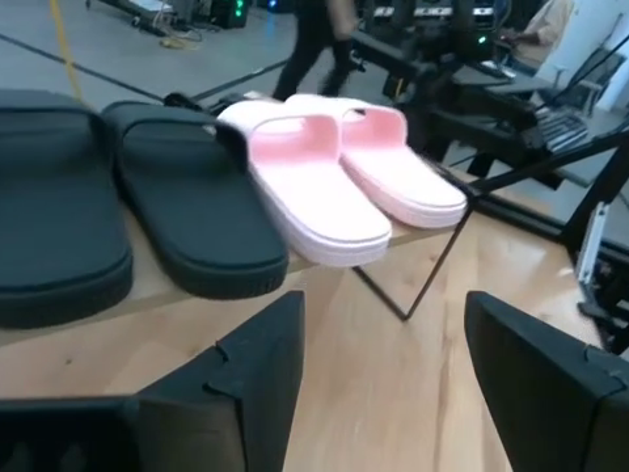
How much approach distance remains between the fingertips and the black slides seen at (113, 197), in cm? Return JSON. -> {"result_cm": 15.5}
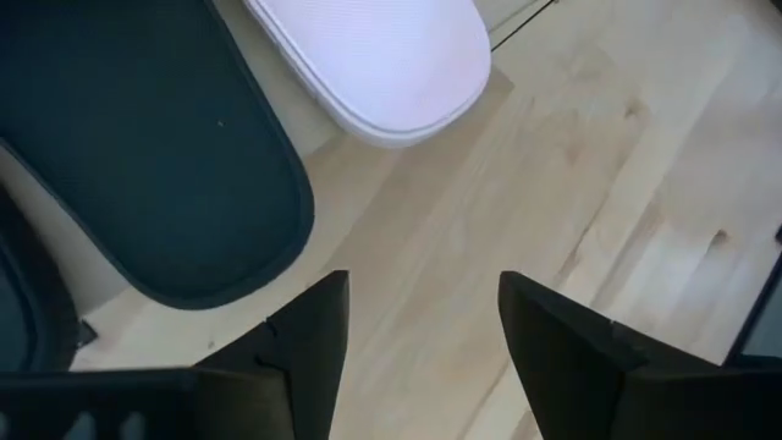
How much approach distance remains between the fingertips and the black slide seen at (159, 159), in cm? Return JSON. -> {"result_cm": 3.4}
